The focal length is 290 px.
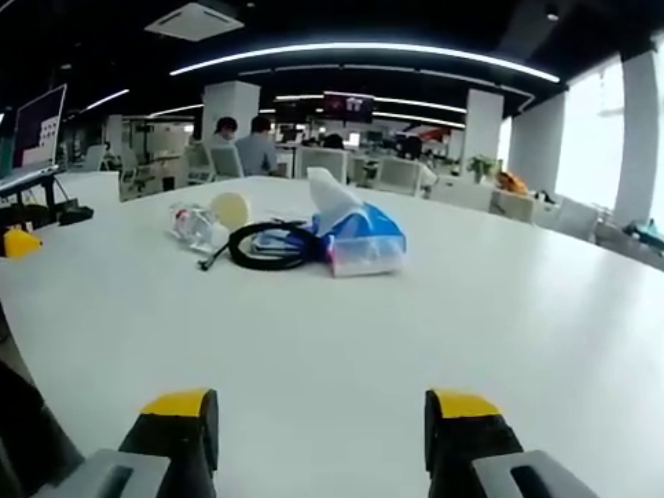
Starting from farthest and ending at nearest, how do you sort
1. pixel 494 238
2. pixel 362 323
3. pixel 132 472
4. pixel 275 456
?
pixel 494 238, pixel 362 323, pixel 275 456, pixel 132 472

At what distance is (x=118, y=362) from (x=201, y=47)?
211.41 inches

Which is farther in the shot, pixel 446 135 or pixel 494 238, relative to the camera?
pixel 446 135

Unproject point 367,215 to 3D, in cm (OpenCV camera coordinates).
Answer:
(4.8, -4.5, 38.4)

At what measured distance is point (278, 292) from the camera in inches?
12.57

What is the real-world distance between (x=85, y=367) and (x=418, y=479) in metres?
0.253

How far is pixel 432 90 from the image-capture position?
16.206ft

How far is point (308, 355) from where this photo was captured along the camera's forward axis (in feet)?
0.737

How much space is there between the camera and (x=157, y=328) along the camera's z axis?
8.88 inches

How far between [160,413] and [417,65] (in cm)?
558.1

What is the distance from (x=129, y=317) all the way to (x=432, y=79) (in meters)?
5.981

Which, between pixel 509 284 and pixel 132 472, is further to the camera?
pixel 509 284

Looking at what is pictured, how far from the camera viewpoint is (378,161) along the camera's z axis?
125.15 inches

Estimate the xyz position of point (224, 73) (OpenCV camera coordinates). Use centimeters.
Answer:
(-198.9, -343.3, 460.9)

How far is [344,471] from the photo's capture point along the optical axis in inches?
5.03

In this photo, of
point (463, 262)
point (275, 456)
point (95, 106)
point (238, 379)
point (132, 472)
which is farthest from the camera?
point (95, 106)

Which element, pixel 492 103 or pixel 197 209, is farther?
pixel 492 103

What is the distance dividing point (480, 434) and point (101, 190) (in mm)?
2258

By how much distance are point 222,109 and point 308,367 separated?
217.32 inches

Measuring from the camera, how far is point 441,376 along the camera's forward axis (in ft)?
0.688

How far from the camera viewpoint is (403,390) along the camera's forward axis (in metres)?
0.194

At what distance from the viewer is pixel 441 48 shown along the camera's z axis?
131.06 inches

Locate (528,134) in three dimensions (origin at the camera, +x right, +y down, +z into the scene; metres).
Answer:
(3.745, -2.211, 4.281)
